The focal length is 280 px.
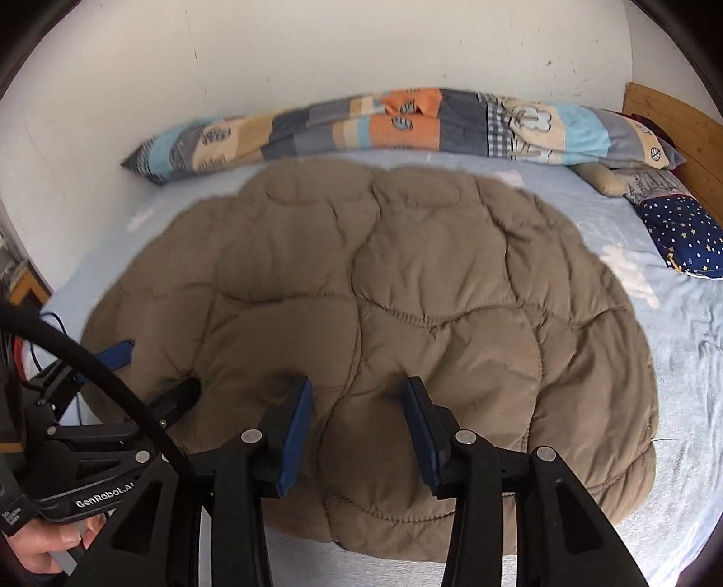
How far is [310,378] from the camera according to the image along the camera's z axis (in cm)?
12.5

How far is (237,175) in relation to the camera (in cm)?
64.6

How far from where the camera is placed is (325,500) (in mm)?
104

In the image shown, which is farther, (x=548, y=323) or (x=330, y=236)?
(x=330, y=236)

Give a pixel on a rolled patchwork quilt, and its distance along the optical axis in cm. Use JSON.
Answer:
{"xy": [406, 122], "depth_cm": 54.5}

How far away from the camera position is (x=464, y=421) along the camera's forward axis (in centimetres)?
10.5

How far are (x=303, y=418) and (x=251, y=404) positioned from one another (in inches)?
1.56

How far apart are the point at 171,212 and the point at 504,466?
79.6 cm

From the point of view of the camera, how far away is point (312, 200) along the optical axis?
205 mm

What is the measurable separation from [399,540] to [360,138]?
2.398ft

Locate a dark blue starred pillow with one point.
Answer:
[683, 235]

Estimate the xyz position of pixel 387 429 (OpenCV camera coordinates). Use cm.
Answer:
(1.2, 5.1, 11.0)

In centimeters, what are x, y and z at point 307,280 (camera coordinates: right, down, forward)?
(-2.8, -1.7, 15.5)

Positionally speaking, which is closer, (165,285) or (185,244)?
(165,285)

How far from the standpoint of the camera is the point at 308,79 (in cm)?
82.9

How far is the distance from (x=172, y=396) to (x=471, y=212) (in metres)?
0.23

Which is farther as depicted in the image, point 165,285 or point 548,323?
point 165,285

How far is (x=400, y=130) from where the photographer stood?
55.5 cm

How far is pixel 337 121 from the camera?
22.95 inches
